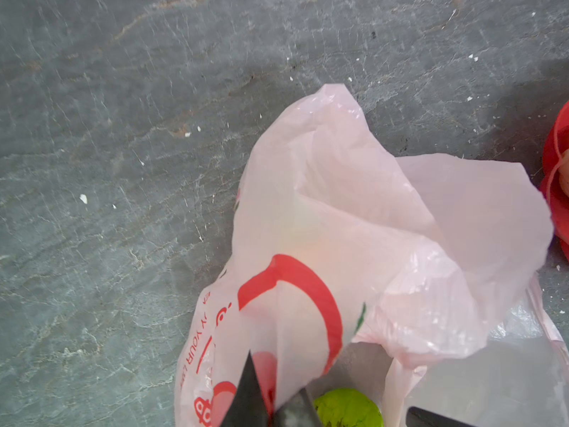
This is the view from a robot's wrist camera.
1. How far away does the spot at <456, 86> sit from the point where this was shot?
307mm.
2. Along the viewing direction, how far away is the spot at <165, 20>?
271mm.
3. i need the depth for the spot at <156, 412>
249mm.
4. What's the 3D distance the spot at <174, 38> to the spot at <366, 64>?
236mm.
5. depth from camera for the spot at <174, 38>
271mm.
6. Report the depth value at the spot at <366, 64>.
295mm.
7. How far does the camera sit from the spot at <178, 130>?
266mm.
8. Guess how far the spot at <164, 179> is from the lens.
261mm.
